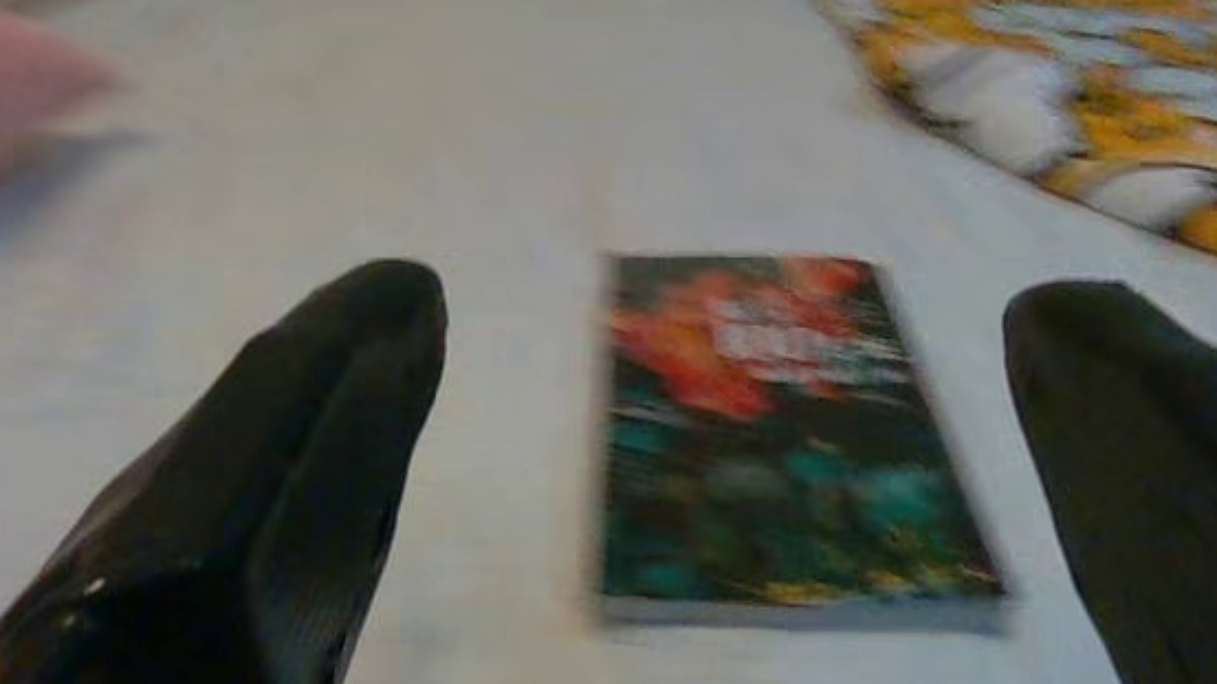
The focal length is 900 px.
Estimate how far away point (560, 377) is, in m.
0.392
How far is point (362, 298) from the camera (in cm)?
8.6
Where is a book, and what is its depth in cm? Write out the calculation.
Location: (775, 434)
Endpoints: (608, 433), (940, 433)
Span in the image = 940 - 608 = 332 px
Physical span ≈ 13.5 cm
Depth = focal length × physical span / span in the image = 900 × 13.5 / 332 = 36.6 cm
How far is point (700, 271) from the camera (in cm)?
46.1
